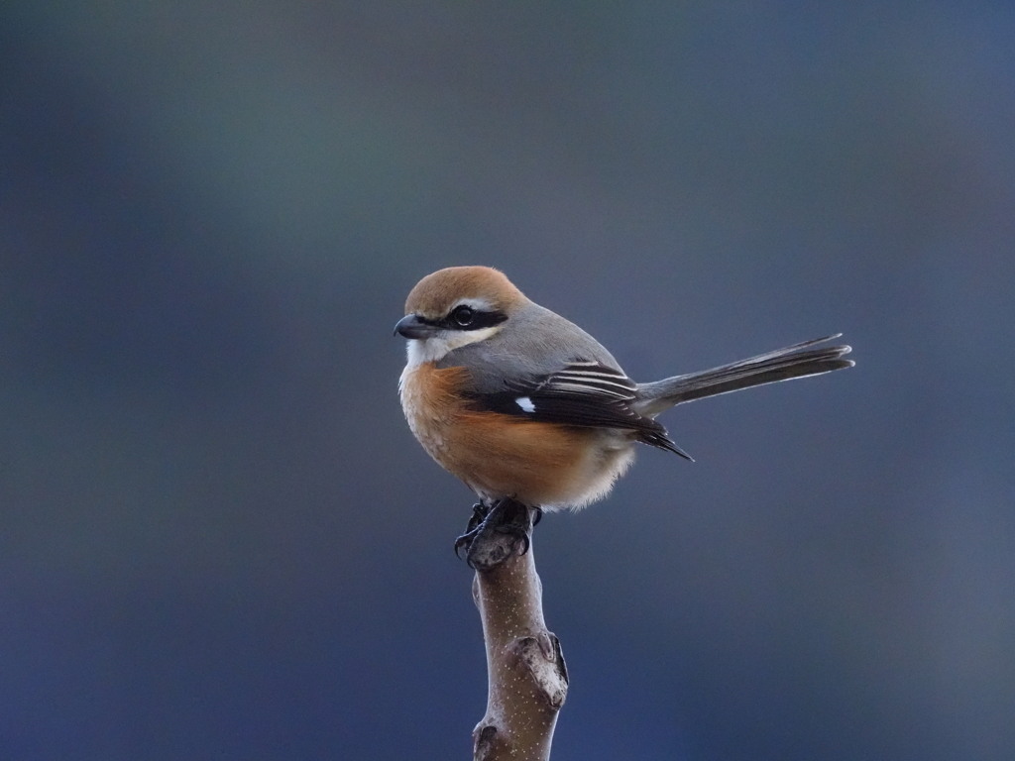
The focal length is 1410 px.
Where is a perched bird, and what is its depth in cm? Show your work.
Pixel: (545, 392)
Endpoints: (403, 377), (849, 365)
Apparent size = sqrt((849 - 403)^2 + (377 - 365)^2) = 446 px
Actual size: about 17.0 cm
Distance = focal length * actual size / apparent size = 1410 * 17.0 / 446 = 53.7 cm
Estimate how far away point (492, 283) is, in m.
0.56
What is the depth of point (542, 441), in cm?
52.7
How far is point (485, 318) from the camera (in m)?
0.56
